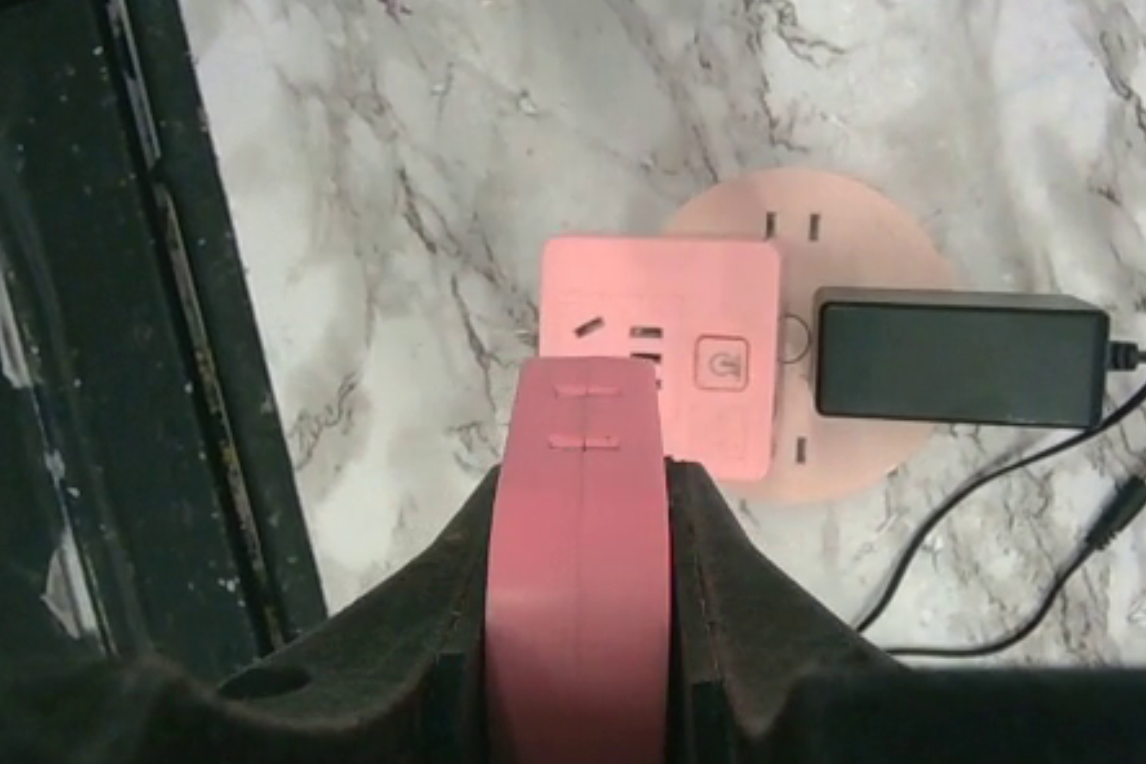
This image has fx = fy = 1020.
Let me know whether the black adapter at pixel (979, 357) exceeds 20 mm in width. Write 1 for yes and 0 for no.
1
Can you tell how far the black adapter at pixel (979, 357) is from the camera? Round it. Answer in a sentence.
Along the camera's viewing axis, the black adapter at pixel (979, 357) is 25 cm out.
